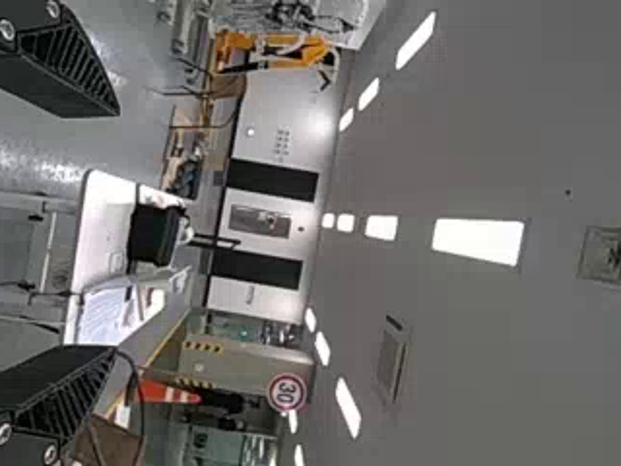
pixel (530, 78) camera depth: 2.82 metres
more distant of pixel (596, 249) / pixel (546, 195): pixel (546, 195)
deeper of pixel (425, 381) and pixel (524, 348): pixel (425, 381)
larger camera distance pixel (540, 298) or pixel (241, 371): pixel (241, 371)
